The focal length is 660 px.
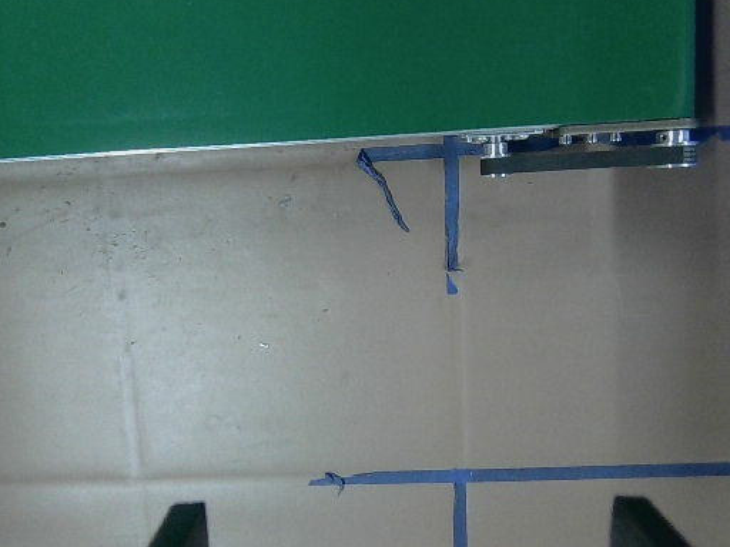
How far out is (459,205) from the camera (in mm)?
467

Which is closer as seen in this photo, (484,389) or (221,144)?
(221,144)

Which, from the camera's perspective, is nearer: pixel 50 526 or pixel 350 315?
pixel 350 315

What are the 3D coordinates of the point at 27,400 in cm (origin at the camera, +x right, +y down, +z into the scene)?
(-25.7, 9.7, 50.2)

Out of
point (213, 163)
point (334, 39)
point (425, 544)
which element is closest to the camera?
point (334, 39)

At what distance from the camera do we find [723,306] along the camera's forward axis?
1.533 feet

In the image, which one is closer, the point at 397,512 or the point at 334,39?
the point at 334,39

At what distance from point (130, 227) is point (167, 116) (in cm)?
11.5

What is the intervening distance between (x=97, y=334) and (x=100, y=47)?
0.687ft

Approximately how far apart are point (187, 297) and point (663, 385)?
0.350 metres

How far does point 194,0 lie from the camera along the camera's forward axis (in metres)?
0.389

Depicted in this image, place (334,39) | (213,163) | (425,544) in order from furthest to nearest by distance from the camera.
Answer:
(425,544), (213,163), (334,39)

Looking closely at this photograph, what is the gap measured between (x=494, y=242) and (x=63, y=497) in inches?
15.06

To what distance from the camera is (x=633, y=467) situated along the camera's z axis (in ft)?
1.594

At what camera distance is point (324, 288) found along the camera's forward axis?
0.480 meters

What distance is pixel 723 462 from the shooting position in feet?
1.581

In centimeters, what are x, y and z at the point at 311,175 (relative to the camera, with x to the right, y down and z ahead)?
(-3.8, -6.9, 46.9)

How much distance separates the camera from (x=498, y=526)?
0.497m

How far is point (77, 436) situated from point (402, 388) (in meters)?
0.252

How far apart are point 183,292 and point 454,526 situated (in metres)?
0.267

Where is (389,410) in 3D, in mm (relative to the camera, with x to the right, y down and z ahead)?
(18, 102, 490)

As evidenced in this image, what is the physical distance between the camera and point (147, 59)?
0.394m

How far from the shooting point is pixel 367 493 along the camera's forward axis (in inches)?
19.64
